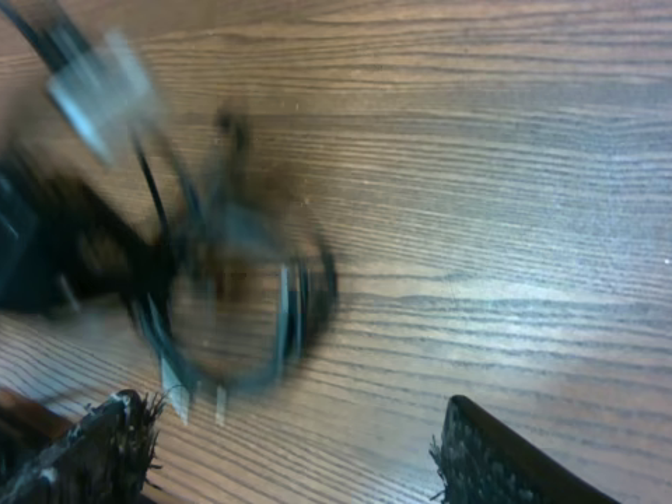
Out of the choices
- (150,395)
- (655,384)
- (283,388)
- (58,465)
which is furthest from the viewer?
(150,395)

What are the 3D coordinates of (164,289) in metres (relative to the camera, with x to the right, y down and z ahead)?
(-0.098, 0.021, 0.251)

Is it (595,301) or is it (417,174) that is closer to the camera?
(595,301)

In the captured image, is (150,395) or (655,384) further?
(150,395)

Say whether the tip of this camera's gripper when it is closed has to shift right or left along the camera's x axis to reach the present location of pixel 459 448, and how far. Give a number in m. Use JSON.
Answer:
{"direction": "right", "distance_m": 0.030}

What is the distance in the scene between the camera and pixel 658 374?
0.216m

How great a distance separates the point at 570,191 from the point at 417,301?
0.320 ft

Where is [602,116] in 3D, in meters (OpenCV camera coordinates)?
(0.135, -0.069, 0.239)

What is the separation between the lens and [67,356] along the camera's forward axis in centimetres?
38.6

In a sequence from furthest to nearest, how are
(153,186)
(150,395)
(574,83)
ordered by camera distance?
(153,186) → (150,395) → (574,83)

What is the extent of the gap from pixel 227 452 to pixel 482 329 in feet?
0.616

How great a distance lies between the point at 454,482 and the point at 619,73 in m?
0.234

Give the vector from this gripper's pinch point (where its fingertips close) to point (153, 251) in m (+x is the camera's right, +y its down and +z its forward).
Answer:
(-0.092, -0.035, 0.144)

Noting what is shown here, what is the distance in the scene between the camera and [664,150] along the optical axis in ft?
0.743

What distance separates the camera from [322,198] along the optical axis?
30.0cm

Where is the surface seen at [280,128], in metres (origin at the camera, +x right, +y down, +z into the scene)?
(-0.040, -0.088, 0.321)

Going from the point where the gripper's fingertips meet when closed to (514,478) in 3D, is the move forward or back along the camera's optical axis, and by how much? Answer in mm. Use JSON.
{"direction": "back", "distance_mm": 27}

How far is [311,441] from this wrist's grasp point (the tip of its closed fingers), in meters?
0.204

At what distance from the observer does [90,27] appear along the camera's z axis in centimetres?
43.6

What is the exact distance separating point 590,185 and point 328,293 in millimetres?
155

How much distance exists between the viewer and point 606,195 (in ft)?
0.767

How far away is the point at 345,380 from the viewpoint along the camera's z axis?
0.277 m

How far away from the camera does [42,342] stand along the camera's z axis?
40.4 cm

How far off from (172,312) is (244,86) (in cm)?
18.2

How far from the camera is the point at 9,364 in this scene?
16.60 inches

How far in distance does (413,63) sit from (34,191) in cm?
22.3

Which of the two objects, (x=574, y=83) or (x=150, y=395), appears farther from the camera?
(x=150, y=395)
